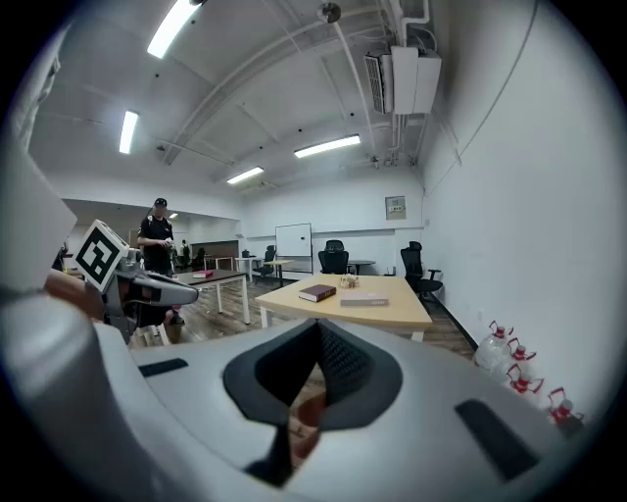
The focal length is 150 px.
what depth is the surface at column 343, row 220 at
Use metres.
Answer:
Its depth is about 3.65 meters.
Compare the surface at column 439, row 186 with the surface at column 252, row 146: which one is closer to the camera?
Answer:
Looks like the surface at column 439, row 186.
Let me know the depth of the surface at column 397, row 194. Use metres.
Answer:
About 3.11 meters from the camera.
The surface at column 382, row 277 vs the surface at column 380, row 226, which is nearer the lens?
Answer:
The surface at column 382, row 277 is closer to the camera.
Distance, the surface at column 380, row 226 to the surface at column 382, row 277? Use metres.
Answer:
2.16 meters
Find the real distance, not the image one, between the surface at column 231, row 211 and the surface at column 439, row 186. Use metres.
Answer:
Somewhere around 5.76 meters.
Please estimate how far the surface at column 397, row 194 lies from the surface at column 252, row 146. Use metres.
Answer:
~3.55 meters
